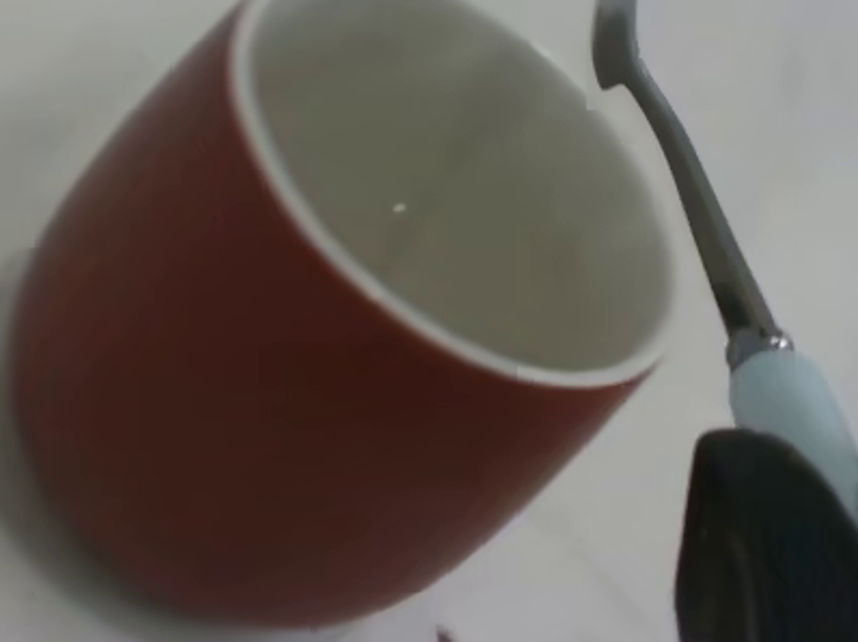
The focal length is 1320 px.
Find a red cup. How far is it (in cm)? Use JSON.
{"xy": [356, 278], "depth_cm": 16.3}
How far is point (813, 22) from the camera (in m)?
0.52
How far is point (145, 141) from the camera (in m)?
0.19
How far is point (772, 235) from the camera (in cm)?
40.4
